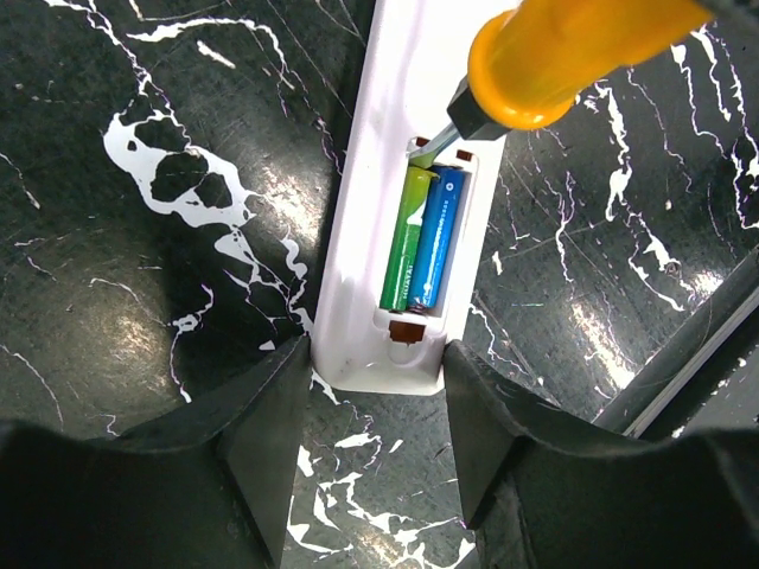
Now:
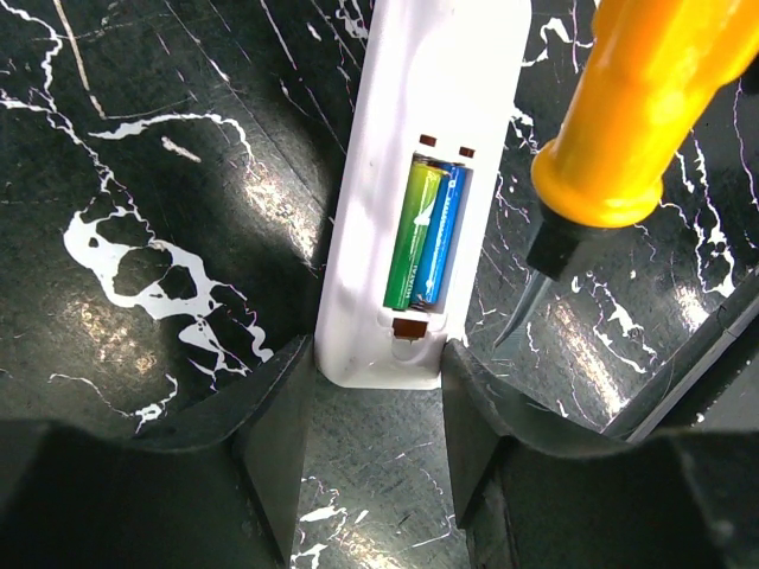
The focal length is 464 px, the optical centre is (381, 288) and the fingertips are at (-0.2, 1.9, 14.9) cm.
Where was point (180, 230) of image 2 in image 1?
[216, 137]
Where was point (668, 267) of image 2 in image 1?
[705, 199]
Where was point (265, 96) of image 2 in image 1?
[297, 3]
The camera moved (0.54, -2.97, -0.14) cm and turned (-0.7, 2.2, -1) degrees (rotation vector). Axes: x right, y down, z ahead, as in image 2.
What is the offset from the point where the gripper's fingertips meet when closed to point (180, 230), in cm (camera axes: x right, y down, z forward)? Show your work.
Match in image 1: (216, 137)
Lens distortion: small
Without the rotation = (216, 137) rotated by (0.7, -2.2, 1) degrees = (198, 125)
Parallax in y = 125 − 230 = -105 px
Pixels from centre = 125 − 288 = -163 px
Depth = (focal length × move down − pixels from centre × move ahead) ÷ parallax = (464 × (-2.97) − (-163) × (-0.14)) ÷ (-105) = (-1378.08 − 22.82) ÷ (-105) = -1400.9 ÷ (-105) = 13.3 cm
Right of the camera = (x − centre x) × depth ÷ focal length = (180 − 381) × 13.3 ÷ 464 = -5.8 cm
Down from the camera = (y − centre y) × depth ÷ focal length = (230 − 288) × 13.3 ÷ 464 = -1.7 cm
Offset = (right, down, depth) − fingertips = (-5.8, -1.7, 13.3) − (-0.2, 1.9, 14.9) = (-5.6, -3.6, -1.6) cm
Is that point where the fingertips would close? no
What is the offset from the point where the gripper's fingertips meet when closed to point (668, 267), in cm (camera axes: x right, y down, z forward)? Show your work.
Match in image 1: (705, 199)
Lens distortion: small
Without the rotation = (705, 199) rotated by (0.7, -2.2, 1) degrees = (681, 201)
Parallax in y = 201 − 267 = -66 px
Pixels from centre = 201 − 288 = -87 px
Depth = (focal length × move down − pixels from centre × move ahead) ÷ parallax = (464 × (-2.97) − (-87) × (-0.14)) ÷ (-66) = (-1378.08 − 12.18) ÷ (-66) = -1390.26 ÷ (-66) = 21.1 cm
Right of the camera ≈ 13.2 cm
Down from the camera ≈ -1.0 cm
Offset = (right, down, depth) − fingertips = (13.2, -1.0, 21.1) − (-0.2, 1.9, 14.9) = (13.4, -2.9, 6.2) cm
Is that point where the fingertips would close? no
